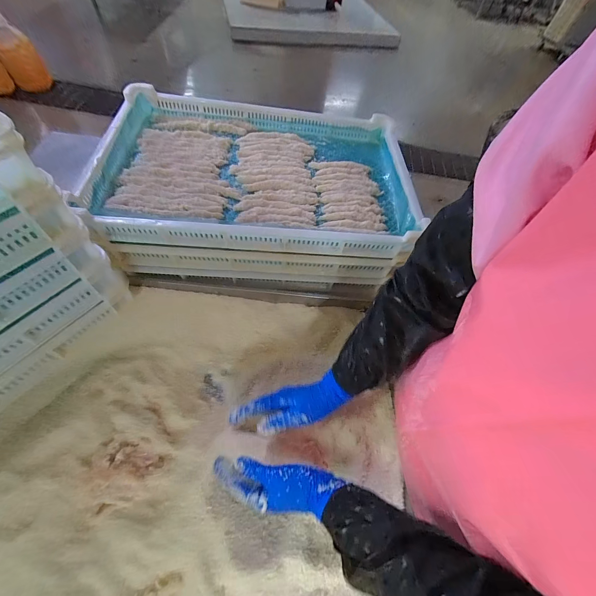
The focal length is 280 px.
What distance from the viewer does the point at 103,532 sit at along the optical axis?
1.280ft

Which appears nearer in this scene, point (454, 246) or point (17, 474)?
point (454, 246)

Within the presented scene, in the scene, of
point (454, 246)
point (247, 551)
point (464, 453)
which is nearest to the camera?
point (464, 453)

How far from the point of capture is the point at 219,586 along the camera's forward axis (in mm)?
364

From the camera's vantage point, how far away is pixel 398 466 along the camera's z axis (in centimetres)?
42.8

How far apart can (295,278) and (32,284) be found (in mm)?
383

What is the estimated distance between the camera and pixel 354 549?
29.8 centimetres

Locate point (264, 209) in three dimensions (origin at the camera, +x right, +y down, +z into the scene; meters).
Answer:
(-0.061, -0.160, 0.500)

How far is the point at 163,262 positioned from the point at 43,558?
0.442m

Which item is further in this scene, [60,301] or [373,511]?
[60,301]

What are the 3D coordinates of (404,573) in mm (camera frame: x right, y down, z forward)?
(99, 256, 257)

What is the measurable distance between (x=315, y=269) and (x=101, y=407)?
438 millimetres

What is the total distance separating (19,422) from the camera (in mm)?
452

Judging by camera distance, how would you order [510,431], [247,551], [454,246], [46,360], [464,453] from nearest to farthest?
[510,431], [464,453], [454,246], [247,551], [46,360]

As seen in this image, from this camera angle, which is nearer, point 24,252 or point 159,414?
point 24,252

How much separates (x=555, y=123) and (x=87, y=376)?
27.23 inches

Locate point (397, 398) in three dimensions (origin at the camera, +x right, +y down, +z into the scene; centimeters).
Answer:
(14.6, 14.7, 40.4)

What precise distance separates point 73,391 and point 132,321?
0.148m

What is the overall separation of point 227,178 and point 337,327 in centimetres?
37.4

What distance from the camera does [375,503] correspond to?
12.90 inches

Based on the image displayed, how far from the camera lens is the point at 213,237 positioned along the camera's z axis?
46.6 cm

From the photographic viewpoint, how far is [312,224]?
19.83 inches

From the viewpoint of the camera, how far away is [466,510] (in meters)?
0.225
